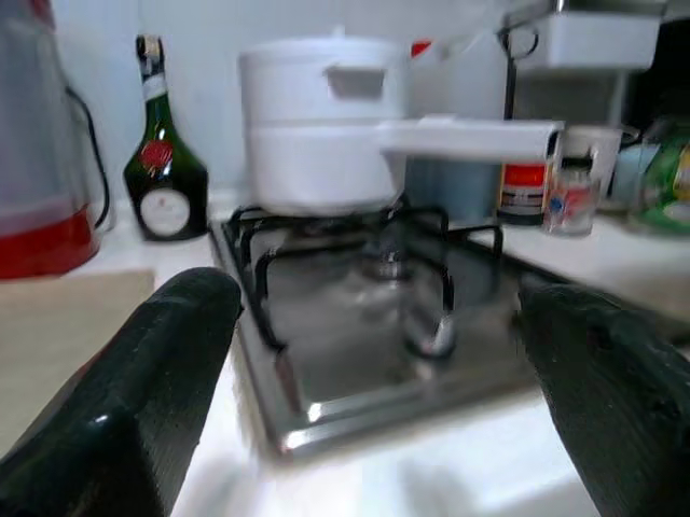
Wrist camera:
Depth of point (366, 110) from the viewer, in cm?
43.9cm
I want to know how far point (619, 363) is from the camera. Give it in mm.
67mm
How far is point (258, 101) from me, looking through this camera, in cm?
45.6cm
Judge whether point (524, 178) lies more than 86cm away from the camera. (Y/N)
N
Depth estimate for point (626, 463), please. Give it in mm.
66mm
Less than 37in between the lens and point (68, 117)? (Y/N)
Y
